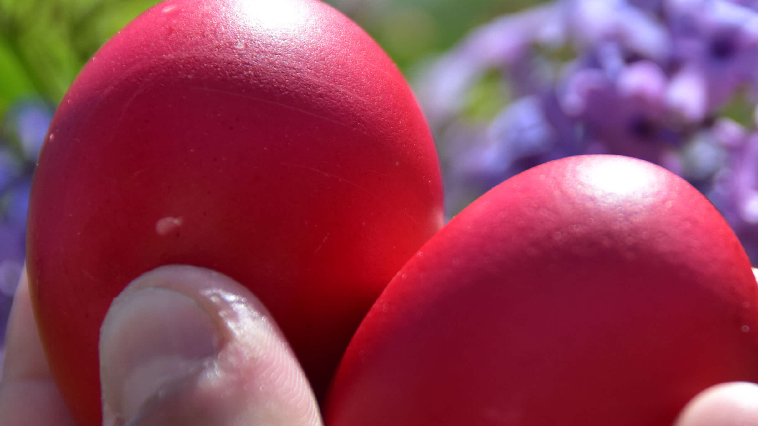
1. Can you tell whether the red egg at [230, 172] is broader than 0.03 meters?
yes
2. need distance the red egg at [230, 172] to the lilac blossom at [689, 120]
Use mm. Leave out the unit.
65
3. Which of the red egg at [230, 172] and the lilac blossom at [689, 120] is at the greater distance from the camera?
lilac blossom
